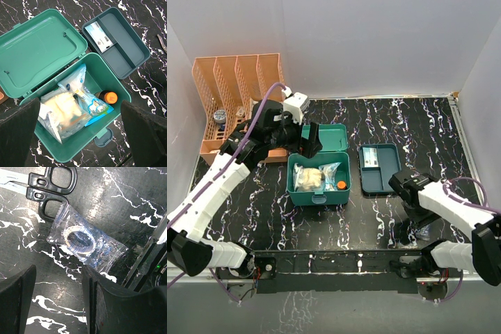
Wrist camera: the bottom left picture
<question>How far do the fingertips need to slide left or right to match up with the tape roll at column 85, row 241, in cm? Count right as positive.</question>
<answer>3.2</answer>
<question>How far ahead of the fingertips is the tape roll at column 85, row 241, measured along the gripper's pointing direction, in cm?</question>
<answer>3.2</answer>
